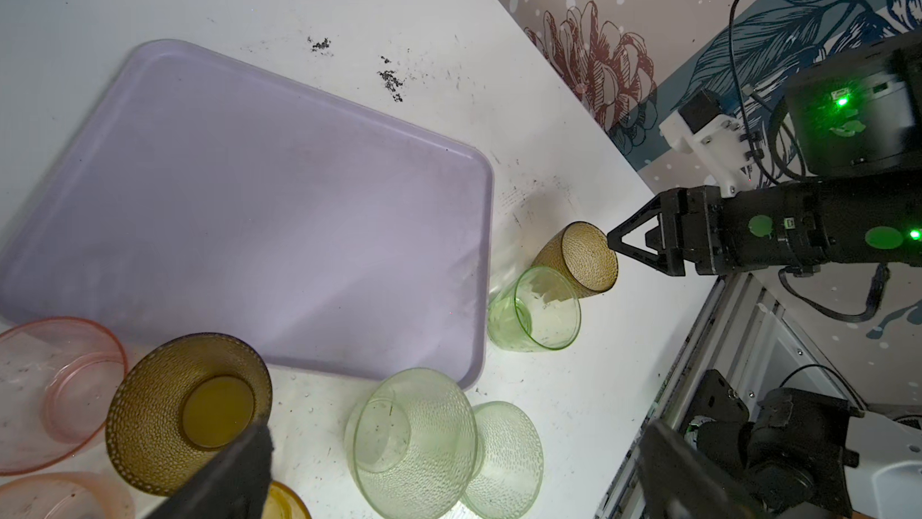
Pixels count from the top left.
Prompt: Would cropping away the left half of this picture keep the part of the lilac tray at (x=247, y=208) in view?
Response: no

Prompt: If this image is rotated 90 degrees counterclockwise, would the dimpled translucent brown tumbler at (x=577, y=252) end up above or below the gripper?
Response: above

